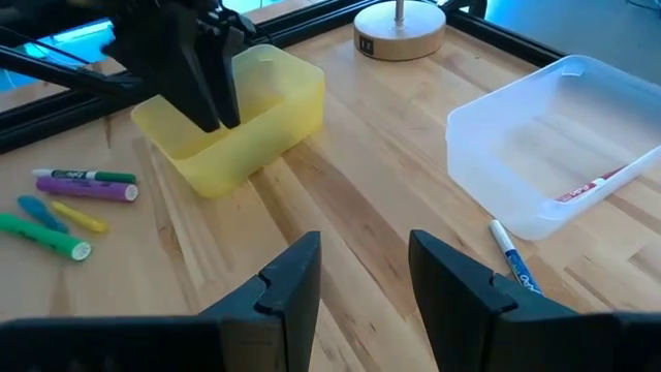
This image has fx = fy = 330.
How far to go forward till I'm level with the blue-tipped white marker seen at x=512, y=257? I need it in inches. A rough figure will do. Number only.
5
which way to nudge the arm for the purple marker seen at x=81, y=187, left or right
left
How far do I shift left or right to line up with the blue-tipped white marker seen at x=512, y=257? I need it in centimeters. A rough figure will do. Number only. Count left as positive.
-13
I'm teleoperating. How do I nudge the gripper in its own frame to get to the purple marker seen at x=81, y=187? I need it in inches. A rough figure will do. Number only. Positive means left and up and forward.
12, -3, 10
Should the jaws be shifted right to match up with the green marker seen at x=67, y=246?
No
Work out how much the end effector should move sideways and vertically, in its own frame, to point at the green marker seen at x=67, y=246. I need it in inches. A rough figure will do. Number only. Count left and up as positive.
10, -4
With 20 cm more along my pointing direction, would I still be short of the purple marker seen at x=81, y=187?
Yes
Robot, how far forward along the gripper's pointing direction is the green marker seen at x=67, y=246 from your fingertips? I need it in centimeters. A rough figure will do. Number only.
17
